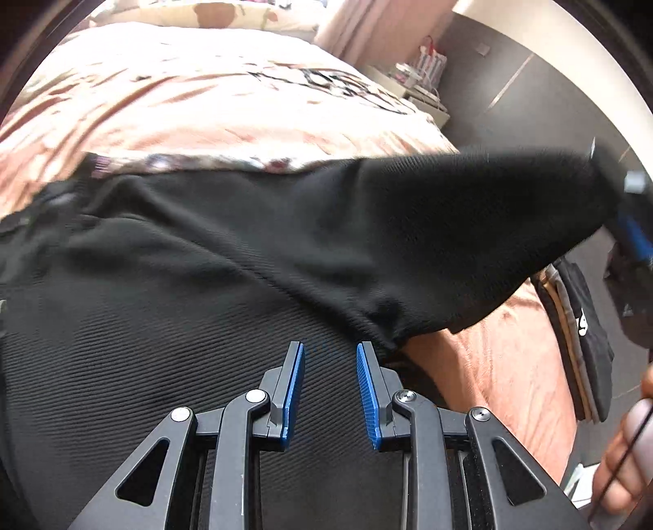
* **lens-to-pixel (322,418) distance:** 12.9 cm
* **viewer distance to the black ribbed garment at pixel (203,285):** 14.3 cm
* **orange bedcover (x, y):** (244,122)
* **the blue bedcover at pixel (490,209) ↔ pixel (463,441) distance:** not in the image
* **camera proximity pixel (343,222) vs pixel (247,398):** pixel (247,398)
